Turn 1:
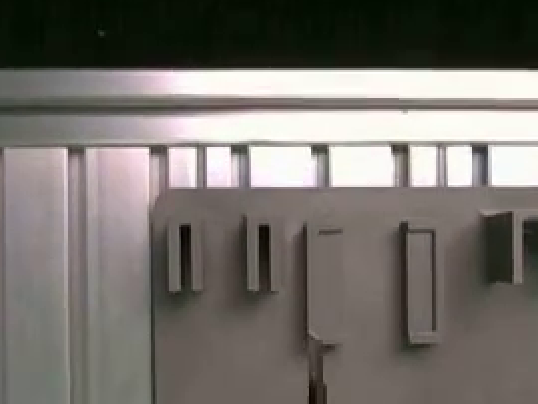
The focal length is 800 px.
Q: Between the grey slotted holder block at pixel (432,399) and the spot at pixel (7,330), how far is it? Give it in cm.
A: Just about 20.9 centimetres.
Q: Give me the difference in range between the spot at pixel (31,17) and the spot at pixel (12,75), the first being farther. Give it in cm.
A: The gap is 81.2 centimetres.
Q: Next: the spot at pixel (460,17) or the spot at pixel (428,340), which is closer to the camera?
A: The spot at pixel (428,340) is in front.
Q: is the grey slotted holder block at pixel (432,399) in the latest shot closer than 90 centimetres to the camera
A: yes
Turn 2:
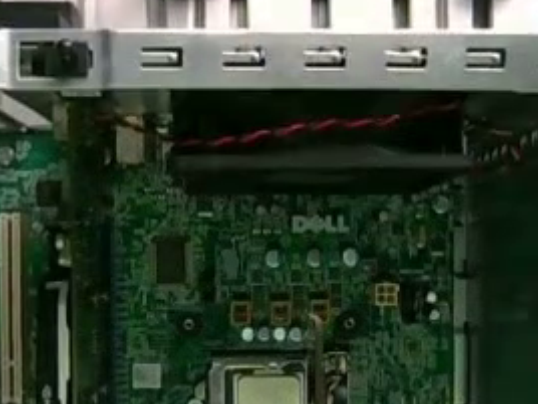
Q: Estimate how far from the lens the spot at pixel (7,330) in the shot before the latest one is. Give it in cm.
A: Somewhere near 38.1 centimetres.
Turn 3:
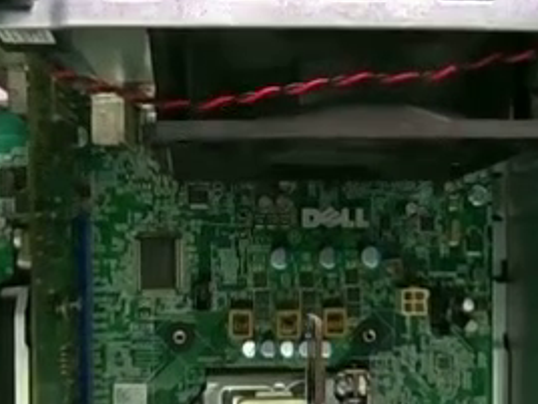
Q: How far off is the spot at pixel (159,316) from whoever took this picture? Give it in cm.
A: Roughly 31.1 centimetres from the viewpoint.
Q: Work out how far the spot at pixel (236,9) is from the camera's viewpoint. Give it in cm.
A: Somewhere near 16.0 centimetres.
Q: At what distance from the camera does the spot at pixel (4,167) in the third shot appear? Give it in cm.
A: The spot at pixel (4,167) in the third shot sits about 31.2 centimetres away.
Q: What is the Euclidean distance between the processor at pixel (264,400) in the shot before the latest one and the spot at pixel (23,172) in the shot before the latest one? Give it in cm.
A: Looks like 15.4 centimetres.
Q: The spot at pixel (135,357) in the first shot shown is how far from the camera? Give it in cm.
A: 38.1 centimetres or so.
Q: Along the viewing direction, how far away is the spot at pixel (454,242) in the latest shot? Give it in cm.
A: The camera is 31.7 centimetres from the spot at pixel (454,242) in the latest shot.
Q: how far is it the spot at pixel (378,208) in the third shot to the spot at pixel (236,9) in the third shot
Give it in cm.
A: They're about 17.0 centimetres apart.
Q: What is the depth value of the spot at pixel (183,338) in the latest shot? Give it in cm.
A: 31.0 centimetres from the camera.
